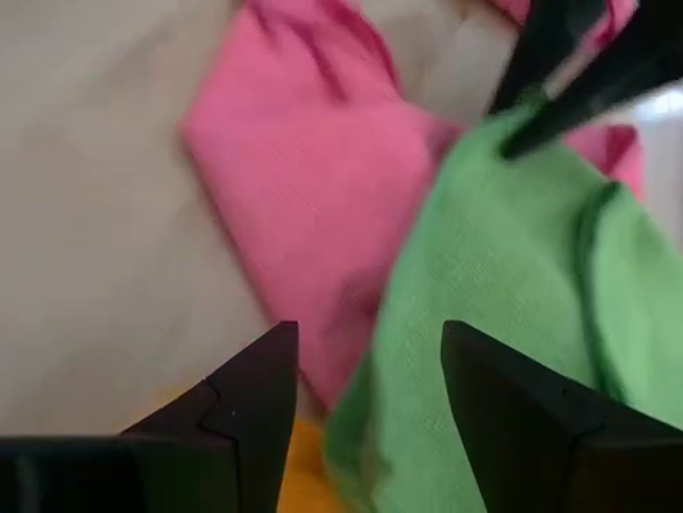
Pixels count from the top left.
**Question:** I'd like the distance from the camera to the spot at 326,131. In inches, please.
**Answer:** approx. 6.4 inches

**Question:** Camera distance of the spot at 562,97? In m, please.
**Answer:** approx. 0.176 meters

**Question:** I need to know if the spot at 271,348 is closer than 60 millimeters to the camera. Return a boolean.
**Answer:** false

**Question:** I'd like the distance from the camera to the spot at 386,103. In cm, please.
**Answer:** approx. 17.5 centimeters

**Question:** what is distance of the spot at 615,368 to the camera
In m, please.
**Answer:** approx. 0.166 meters

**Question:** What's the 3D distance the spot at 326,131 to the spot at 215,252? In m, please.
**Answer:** approx. 0.057 meters

